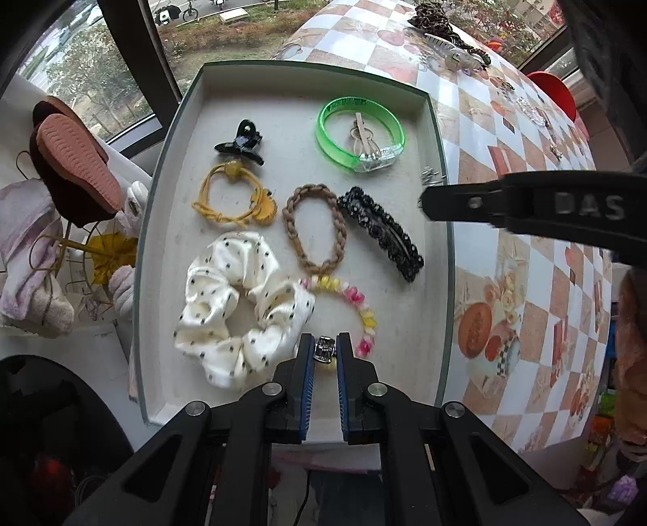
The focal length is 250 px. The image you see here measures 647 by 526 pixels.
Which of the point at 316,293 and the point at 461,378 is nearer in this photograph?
the point at 316,293

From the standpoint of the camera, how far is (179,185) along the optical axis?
0.533 ft

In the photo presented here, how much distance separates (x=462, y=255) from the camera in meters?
0.204

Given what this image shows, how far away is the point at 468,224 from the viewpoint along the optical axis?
20.8 cm

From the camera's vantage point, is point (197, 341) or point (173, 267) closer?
point (197, 341)

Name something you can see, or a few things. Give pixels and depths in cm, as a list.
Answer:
- tray (434, 134): 17.5 cm

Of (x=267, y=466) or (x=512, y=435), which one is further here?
(x=512, y=435)

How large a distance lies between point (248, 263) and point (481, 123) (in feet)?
1.070

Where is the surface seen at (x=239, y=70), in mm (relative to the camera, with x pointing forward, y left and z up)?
(153, 76, 180)

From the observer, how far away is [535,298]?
0.219 meters

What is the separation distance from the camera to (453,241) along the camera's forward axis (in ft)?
0.539

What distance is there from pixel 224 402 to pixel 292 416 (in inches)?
4.61

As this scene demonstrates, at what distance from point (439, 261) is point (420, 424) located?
13.7 centimetres

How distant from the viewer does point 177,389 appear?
15.0 centimetres

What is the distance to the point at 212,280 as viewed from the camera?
138 millimetres

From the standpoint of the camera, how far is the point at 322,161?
0.182 meters

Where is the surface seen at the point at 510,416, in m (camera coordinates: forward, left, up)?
(0.200, -0.218, -0.166)

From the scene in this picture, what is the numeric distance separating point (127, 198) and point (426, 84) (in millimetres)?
651
